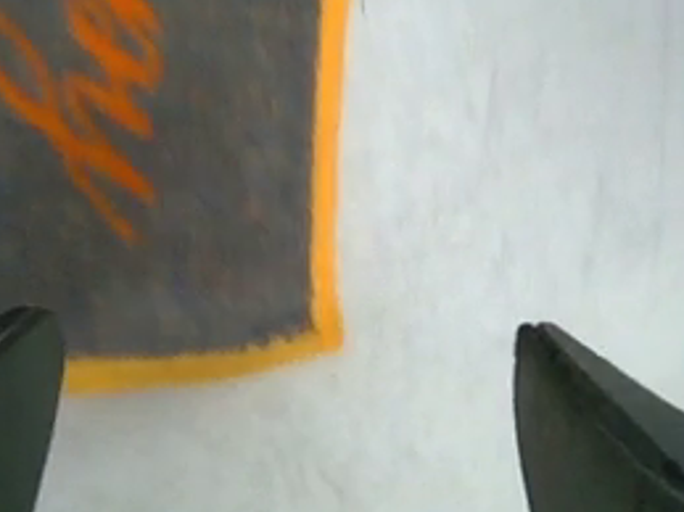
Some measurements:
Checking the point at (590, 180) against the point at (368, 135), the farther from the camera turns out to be the point at (590, 180).
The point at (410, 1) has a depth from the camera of 30.9cm.
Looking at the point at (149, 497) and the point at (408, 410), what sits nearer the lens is the point at (149, 497).
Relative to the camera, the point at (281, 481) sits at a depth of 29.3cm.
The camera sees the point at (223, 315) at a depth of 28.0cm.
